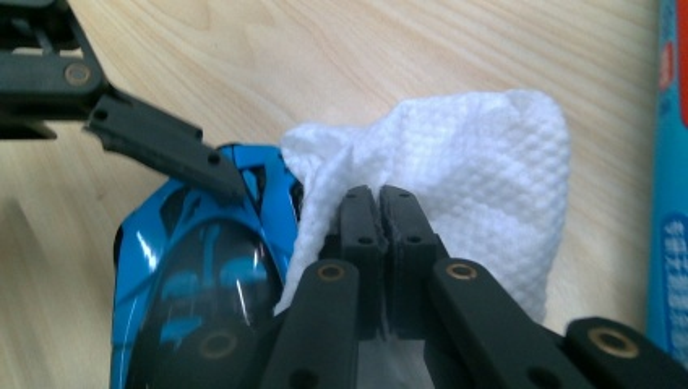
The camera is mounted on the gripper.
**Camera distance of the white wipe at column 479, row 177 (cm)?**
Approximately 8.4 centimeters.

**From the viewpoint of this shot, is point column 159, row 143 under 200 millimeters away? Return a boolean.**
True

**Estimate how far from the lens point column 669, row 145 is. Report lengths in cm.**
The depth is 8.6 centimeters.

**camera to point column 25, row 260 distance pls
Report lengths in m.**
I'd estimate 0.152 meters.

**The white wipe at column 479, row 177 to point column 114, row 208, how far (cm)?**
They're about 14.5 centimeters apart.

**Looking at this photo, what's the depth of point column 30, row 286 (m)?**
Roughly 0.146 meters from the viewpoint.

